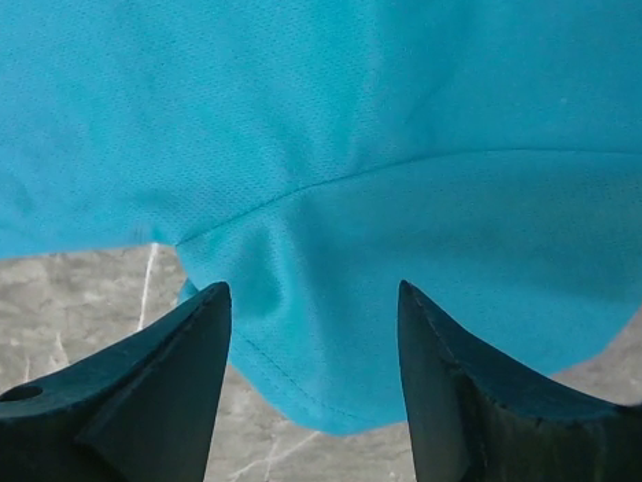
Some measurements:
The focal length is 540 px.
Question: Kindly provide the distance between the sleeve located at (430, 261) and the point at (202, 186). Round it.
Answer: 9 cm

Question: Straight-line distance, the point at (639, 131) to the point at (560, 205)? Round it.
Answer: 3 cm

Question: Estimate the distance between the camera and the point at (560, 205). Round it.
Answer: 17 cm

Question: Verify: the point at (460, 291) has smaller depth from the camera than the point at (33, 407). True or false?
Answer: false

Question: Tell me how far into the scene the sleeve located at (430, 261) sits, measured from the camera. Round it.
Answer: 19 cm

